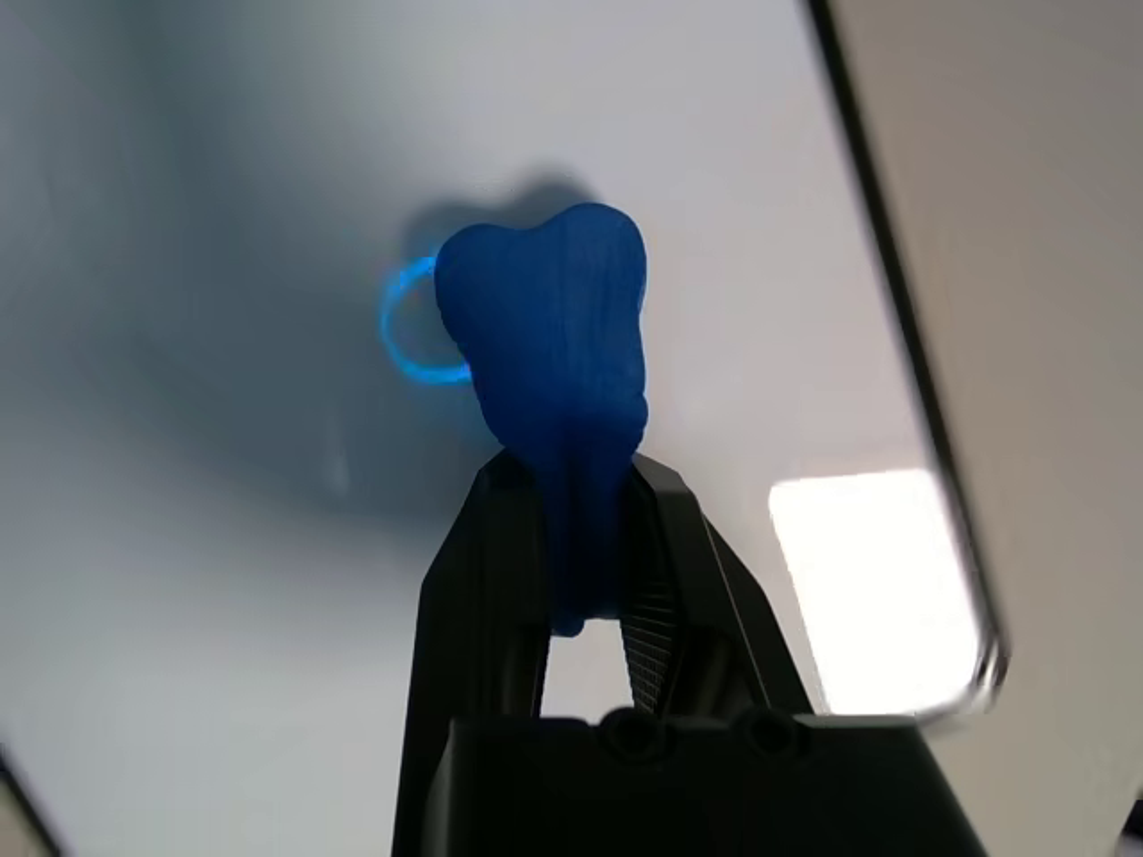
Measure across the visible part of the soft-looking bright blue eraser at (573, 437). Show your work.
Physical size ~ 7.1 cm
Endpoints: (531, 229), (609, 616)
Apparent size = sqrt((609 - 531)**2 + (616 - 229)**2) = 395 px
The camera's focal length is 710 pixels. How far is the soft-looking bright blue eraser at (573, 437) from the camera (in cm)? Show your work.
Distance from the camera = focal length * physical size / apparent size = 710 * 7.1 / 395 = 12.8 cm
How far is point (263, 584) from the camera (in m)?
0.172
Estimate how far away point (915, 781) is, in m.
0.064
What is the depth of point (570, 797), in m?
0.060
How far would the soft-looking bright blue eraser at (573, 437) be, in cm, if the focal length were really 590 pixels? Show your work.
Distance from the camera = focal length * physical size / apparent size = 590 * 7.1 / 395 = 10.6 cm
